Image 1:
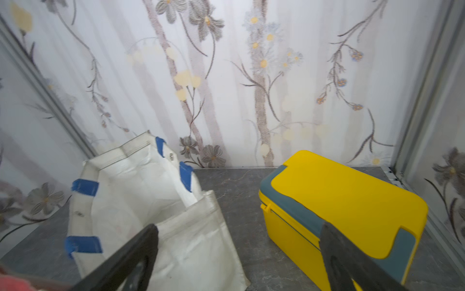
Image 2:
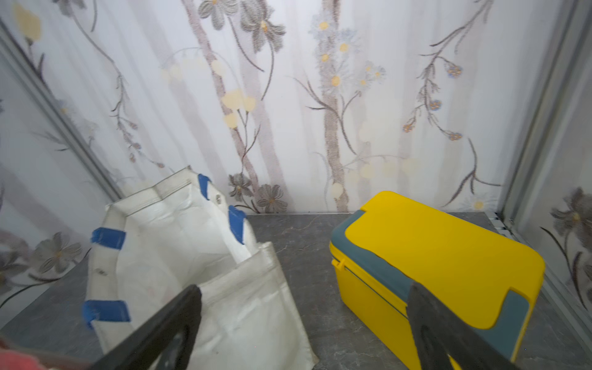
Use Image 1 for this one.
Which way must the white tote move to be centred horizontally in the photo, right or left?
right
